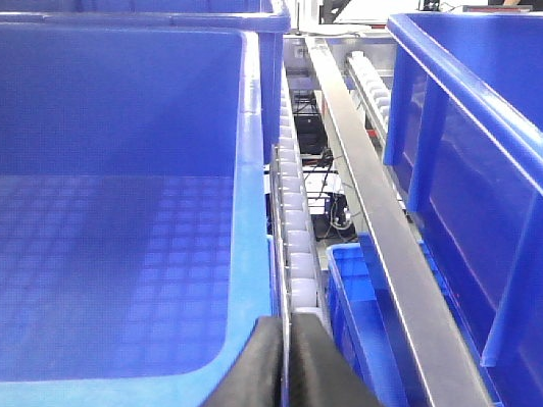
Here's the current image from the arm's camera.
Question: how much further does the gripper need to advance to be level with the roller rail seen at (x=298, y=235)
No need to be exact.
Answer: The roller rail seen at (x=298, y=235) is 0.36m ahead.

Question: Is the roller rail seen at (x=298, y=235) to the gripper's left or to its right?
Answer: Looks like right.

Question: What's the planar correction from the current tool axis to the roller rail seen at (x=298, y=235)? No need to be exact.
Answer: It's 0.02m right and 0.13m down in the gripper's frame.

